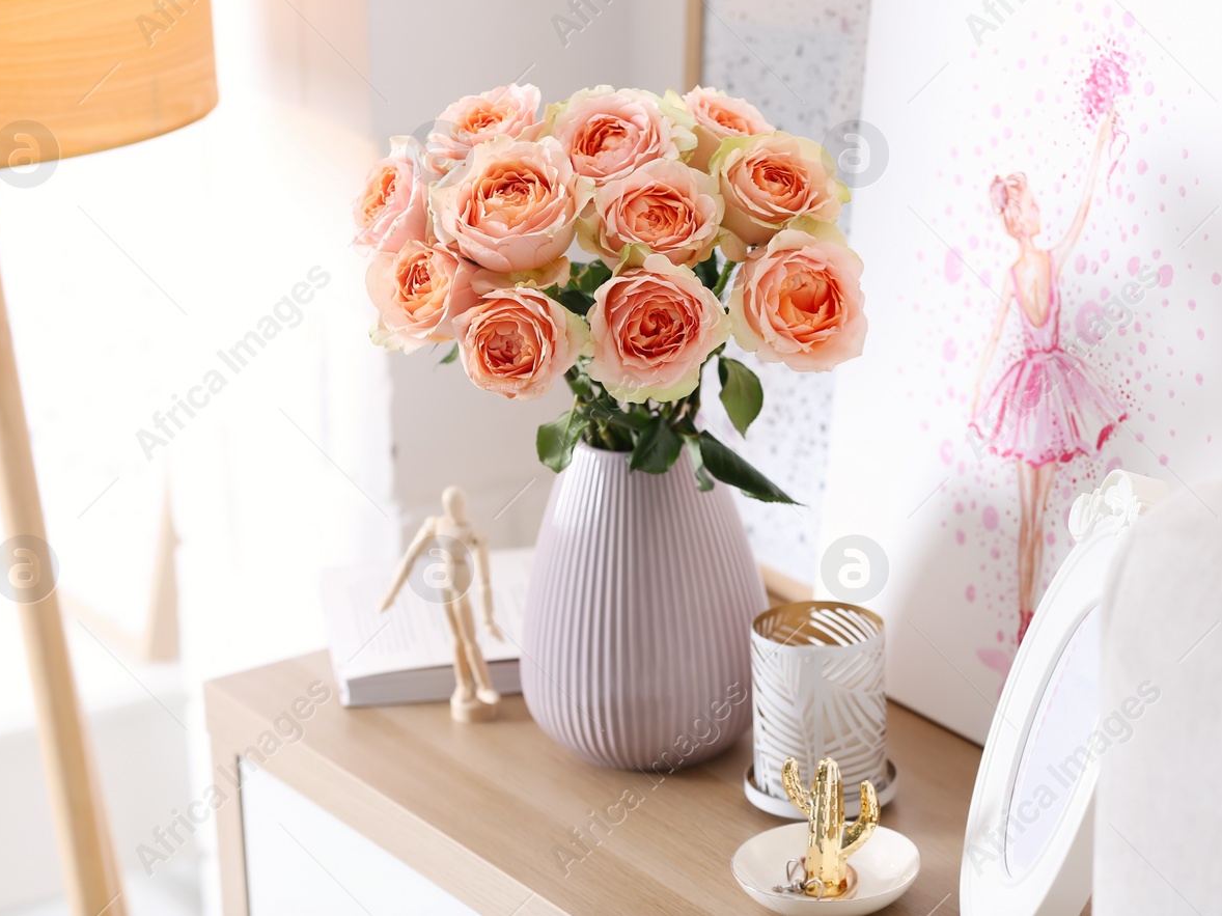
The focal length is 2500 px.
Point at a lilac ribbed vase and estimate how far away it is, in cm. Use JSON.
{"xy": [639, 616], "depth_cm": 153.3}
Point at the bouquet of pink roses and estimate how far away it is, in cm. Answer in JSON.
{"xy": [648, 274], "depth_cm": 141.6}
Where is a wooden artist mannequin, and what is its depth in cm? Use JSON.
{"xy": [456, 600], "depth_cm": 164.2}
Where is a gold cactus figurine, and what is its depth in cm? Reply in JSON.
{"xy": [830, 825], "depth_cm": 142.2}
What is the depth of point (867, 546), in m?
1.644
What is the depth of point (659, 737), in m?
1.550
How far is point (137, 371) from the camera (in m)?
2.238
